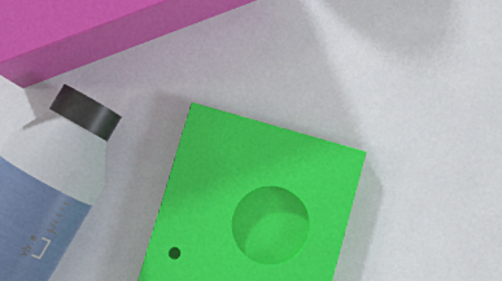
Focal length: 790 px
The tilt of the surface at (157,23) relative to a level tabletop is 90 degrees.
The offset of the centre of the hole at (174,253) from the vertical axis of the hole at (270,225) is 4.6 cm.
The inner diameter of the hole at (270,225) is 3.6 cm.
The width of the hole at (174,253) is 0.6 cm.
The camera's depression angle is 84 degrees.
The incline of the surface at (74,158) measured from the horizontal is 40 degrees.
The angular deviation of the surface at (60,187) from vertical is 59 degrees.
